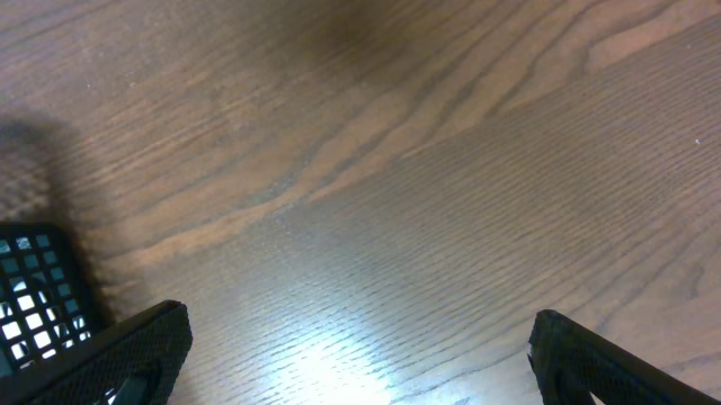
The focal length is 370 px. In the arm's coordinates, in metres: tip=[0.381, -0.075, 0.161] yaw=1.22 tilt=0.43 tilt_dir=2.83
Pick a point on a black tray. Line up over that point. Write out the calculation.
Black tray: pixel (27, 298)
Going straight down, the gripper lands at: (362, 249)
Offset right in the picture ≈ -0.206 m
Offset up in the picture ≈ -0.027 m
Picture right, in the arm's axes = (cos(yaw), sin(yaw)) = (cos(1.22), sin(1.22)) = (0.344, 0.939)
Picture up, in the arm's axes = (-sin(yaw), cos(yaw)) = (-0.939, 0.344)
Move = offset right × picture right + offset up × picture up = -0.206 × (0.344, 0.939) + (-0.027) × (-0.939, 0.344) = (-0.046, -0.203) m
Target = tip + move = (0.381, -0.075) + (-0.046, -0.203) = (0.335, -0.278) m
Length of the move = √((-0.046)² + (-0.203)²) = 0.208 m
Lined up before moving (within 0.02 m)? 0.208 ≥ 0.02, so no
